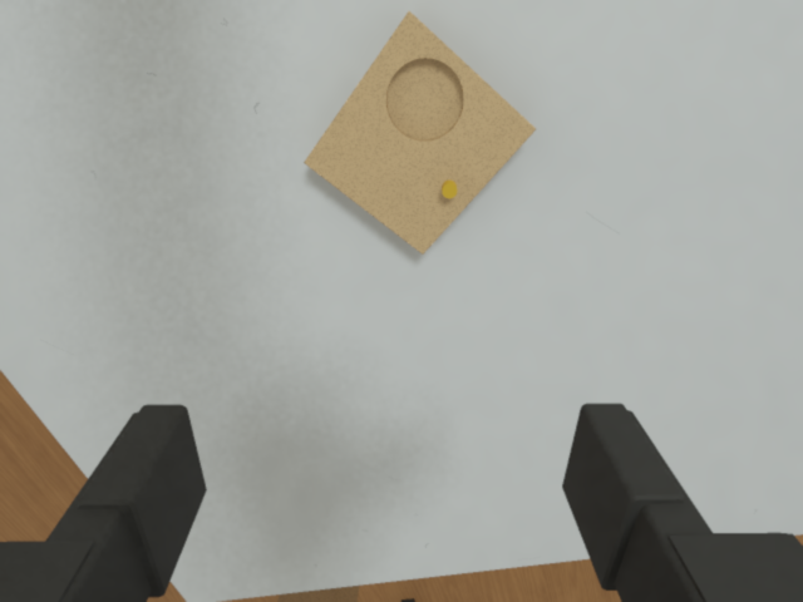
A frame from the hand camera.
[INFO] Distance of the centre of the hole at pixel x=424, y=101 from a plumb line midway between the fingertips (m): 0.051
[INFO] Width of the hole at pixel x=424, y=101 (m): 0.036
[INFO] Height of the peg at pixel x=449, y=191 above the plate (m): 0.007
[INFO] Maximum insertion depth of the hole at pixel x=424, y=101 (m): 0.005
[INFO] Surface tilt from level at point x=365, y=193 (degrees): 0
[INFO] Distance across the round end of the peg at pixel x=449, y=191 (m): 0.007
